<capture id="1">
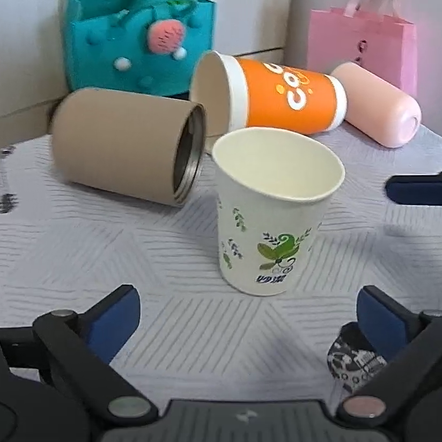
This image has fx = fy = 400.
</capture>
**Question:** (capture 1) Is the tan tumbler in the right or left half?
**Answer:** left

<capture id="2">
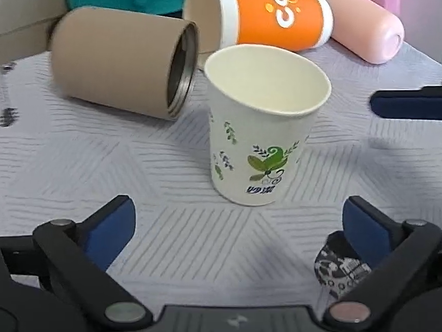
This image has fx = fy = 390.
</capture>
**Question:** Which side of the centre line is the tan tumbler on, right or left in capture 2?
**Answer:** left

